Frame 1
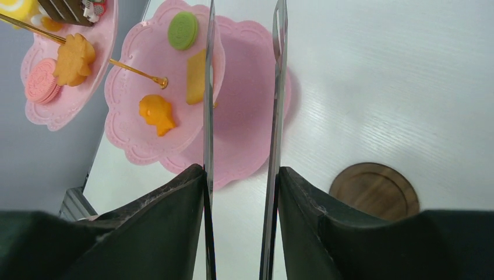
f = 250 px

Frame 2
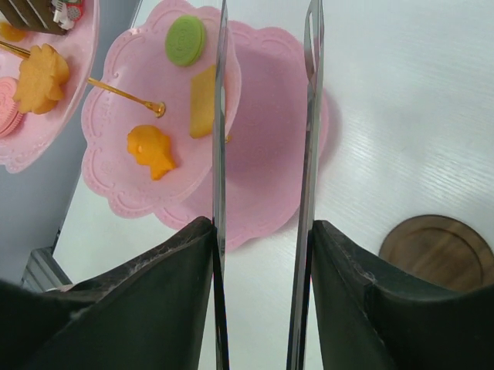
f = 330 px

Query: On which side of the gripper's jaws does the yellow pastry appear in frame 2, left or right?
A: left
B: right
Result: A
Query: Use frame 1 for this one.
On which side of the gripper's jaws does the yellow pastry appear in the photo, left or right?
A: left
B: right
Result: A
